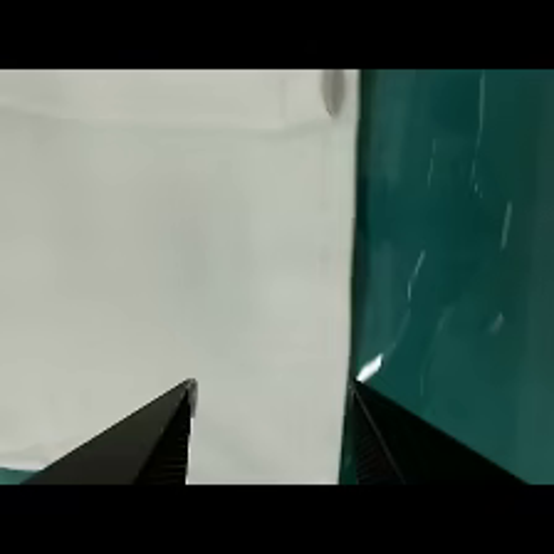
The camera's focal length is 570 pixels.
### Check whether the spot at pixel (300, 157) lies at a greater depth than the spot at pixel (315, 434). Yes or no?
No.

### Quick one: the spot at pixel (40, 191) nearer the lens than the spot at pixel (540, 275)? Yes or no?
No.

### I need to know which is nearer the camera, the spot at pixel (550, 384) or the spot at pixel (184, 340).
The spot at pixel (550, 384) is closer.

### distance from camera to the spot at pixel (307, 347)?
Estimated at 0.288 metres.

### Distance of the spot at pixel (315, 434) relative to the spot at pixel (40, 191)?
About 0.195 metres, straight-line.

### Estimate the real-world distance between the spot at pixel (540, 275) and the spot at pixel (550, 384).
That's roughly 0.054 metres.

